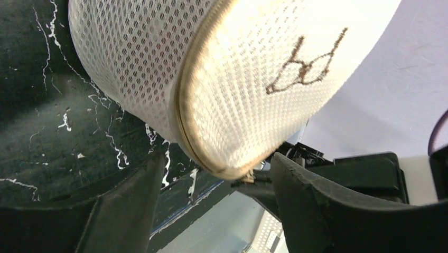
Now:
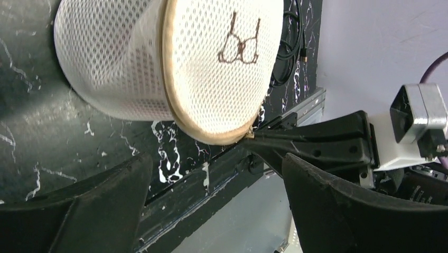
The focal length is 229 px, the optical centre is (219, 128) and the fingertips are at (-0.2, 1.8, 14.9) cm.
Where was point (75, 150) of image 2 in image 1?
[41, 150]
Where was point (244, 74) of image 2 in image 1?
[300, 95]
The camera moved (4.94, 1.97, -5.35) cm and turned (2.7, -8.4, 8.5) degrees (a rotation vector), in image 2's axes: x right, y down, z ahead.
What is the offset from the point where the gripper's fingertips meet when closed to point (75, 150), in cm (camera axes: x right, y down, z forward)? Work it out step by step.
In image 1: (41, 150)
Lens distortion: small
Without the rotation = (41, 150) rotated by (-2.7, 8.4, -8.5) degrees = (94, 180)
Shift in y = 180 − 150 = 30 px
Pixels from centre = 180 − 128 = 52 px
Depth = (focal length × move down − pixels from centre × move ahead) ÷ shift = (229 × 1.97 − 52 × (-5.35)) ÷ 30 = (451.13 − (-278.2)) ÷ 30 = 729.33 ÷ 30 = 24.3 cm
Right of the camera ≈ -15.5 cm
Down from the camera ≈ 2.3 cm
From the fingertips = (right, down, depth) − fingertips = (-15.5, 2.3, 24.3) − (-0.2, 1.8, 14.9) = (-15.3, 0.5, 9.4) cm
Is that point where the fingertips would close? no
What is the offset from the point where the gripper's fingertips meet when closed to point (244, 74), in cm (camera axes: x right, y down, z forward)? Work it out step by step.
In image 1: (300, 95)
Lens distortion: small
Without the rotation = (300, 95) rotated by (-2.7, 8.4, -8.5) degrees = (334, 89)
Shift in x = 334 − 244 = 90 px
Pixels from centre = 334 − 219 = 115 px
Depth = (focal length × move right − pixels from centre × move ahead) ÷ shift = (229 × 4.94 − 115 × (-5.35)) ÷ 90 = (1131.26 − (-615.25)) ÷ 90 = 1746.51 ÷ 90 = 19.4 cm
Right of the camera = (x − centre x) × depth ÷ focal length = (244 − 219) × 19.4 ÷ 229 = 2.1 cm
Down from the camera = (y − centre y) × depth ÷ focal length = (74 − 128) × 19.4 ÷ 229 = -4.6 cm
From the fingertips = (right, down, depth) − fingertips = (2.1, -4.6, 19.4) − (-0.2, 1.8, 14.9) = (2.3, -6.4, 4.5) cm
Is that point where the fingertips would close? no
